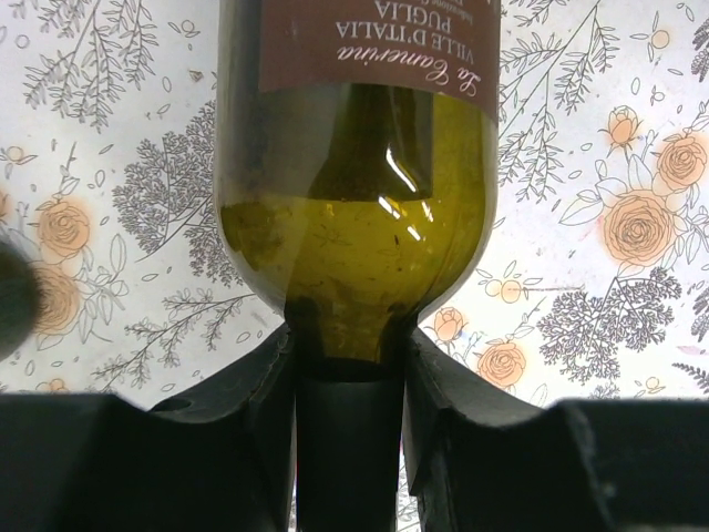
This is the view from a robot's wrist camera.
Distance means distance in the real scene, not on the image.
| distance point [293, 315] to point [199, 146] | 156mm. |
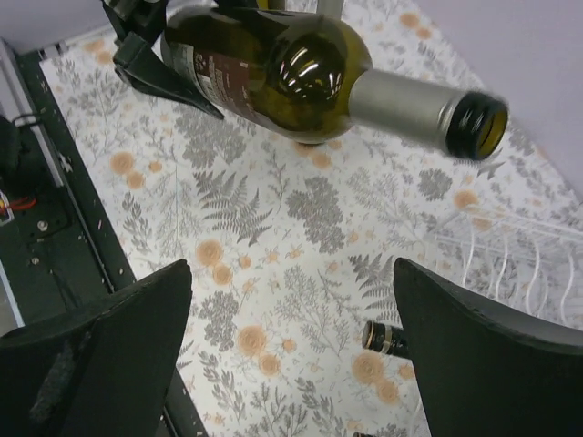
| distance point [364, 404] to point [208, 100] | 445mm. |
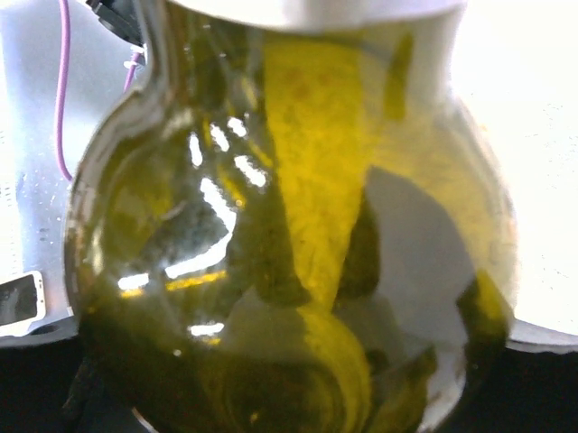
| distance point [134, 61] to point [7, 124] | 317mm. |
